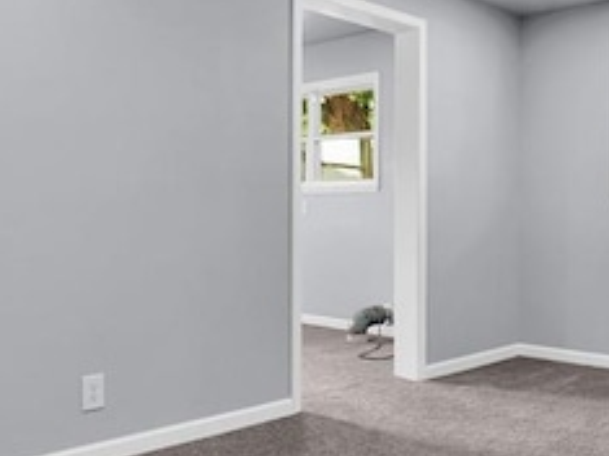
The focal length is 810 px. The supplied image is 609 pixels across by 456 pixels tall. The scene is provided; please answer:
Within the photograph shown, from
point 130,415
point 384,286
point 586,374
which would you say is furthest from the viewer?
point 384,286

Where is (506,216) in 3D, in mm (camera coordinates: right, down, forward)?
(1418, -82, 5455)

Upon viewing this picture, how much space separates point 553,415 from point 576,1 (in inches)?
108

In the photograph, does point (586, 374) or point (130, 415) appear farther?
point (586, 374)

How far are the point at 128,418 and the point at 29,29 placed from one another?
5.34 ft

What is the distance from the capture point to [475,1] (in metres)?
5.18

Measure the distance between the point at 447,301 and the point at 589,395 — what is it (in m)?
1.08

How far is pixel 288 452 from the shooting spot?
3538 mm

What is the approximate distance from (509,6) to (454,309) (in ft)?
6.85

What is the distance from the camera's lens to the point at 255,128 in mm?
3994

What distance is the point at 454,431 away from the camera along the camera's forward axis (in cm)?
375

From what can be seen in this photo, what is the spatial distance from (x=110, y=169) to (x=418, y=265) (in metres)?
2.07

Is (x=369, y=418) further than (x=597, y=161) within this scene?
No

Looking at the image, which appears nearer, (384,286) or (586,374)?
(586,374)

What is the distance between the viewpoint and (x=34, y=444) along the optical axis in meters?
3.33

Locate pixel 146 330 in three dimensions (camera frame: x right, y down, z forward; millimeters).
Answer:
(-650, 431, 3633)

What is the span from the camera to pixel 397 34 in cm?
491

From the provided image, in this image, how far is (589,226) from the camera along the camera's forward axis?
5.13 meters

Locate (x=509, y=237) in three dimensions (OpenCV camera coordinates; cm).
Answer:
(144, 6, 549)

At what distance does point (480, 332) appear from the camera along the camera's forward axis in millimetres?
5284

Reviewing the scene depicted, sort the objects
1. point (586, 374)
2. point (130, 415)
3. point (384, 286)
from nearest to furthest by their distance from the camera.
point (130, 415) → point (586, 374) → point (384, 286)

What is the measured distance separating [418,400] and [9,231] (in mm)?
2257

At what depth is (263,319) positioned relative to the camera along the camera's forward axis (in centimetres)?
404
